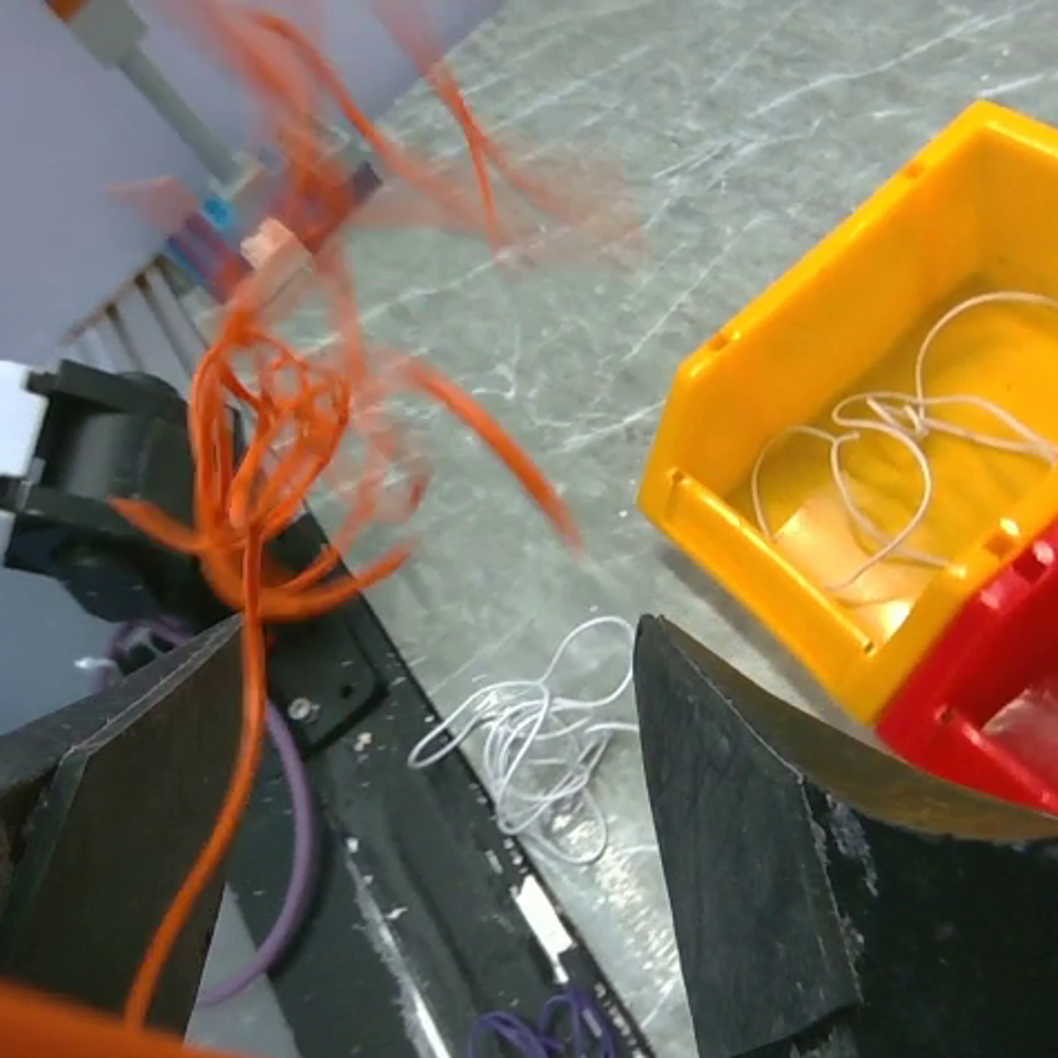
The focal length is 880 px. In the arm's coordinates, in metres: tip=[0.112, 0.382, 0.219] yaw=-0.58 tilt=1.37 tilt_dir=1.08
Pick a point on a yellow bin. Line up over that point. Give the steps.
Yellow bin: at (1010, 206)
Where the gripper would land: (726, 818)
Offset right in the picture: about 0.138 m
Offset up in the picture: about 0.193 m
Picture right, in the arm's axes = (cos(yaw), sin(yaw)) = (cos(-0.58), sin(-0.58)) = (0.836, -0.548)
Picture up, in the arm's axes = (-sin(yaw), cos(yaw)) = (0.548, 0.836)
Move = offset right * picture right + offset up * picture up = 0.138 * (0.836, -0.548) + 0.193 * (0.548, 0.836) = (0.221, 0.086) m
Target = tip + move = (0.112, 0.382) + (0.221, 0.086) = (0.333, 0.468) m
Distance to move = sqrt(0.221^2 + 0.086^2) = 0.237 m
Already lined up (within 0.02 m)? 0.237 >= 0.02, so no
